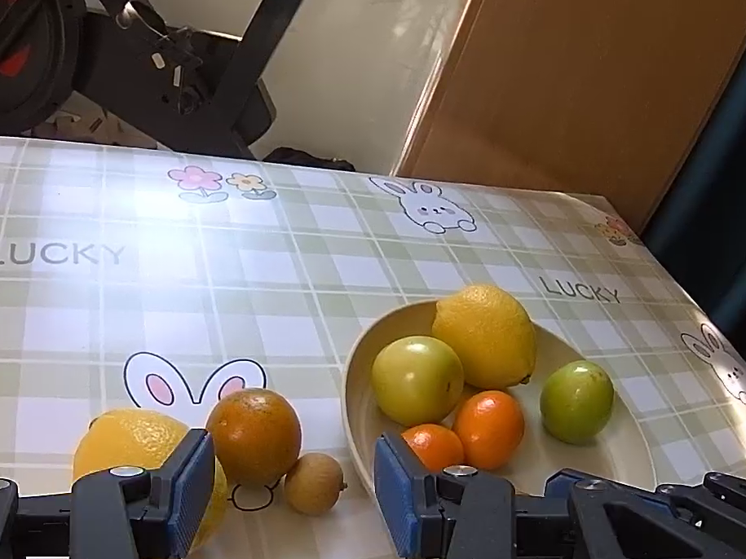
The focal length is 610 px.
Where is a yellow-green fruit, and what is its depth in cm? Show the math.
Location: (482, 321)
Endpoints: (457, 292), (522, 382)
Size in pixels = sqrt((522 - 457)**2 + (382 - 292)**2) = 111 px
Real size ~ 6.2 cm
Distance = focal length * real size / size in pixels = 610 * 6.2 / 111 = 34.1 cm
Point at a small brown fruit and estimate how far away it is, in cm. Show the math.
Location: (314, 483)
Endpoints: (295, 510), (333, 458)
Size in pixels = sqrt((333 - 295)**2 + (510 - 458)**2) = 64 px
Real size ~ 2.8 cm
Distance = focal length * real size / size in pixels = 610 * 2.8 / 64 = 26.7 cm
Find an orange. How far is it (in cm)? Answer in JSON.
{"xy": [491, 420], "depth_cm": 28.3}
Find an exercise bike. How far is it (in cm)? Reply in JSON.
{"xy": [42, 38], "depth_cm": 100.7}
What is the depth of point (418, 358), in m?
0.292
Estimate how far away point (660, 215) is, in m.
0.644
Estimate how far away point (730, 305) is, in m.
0.565
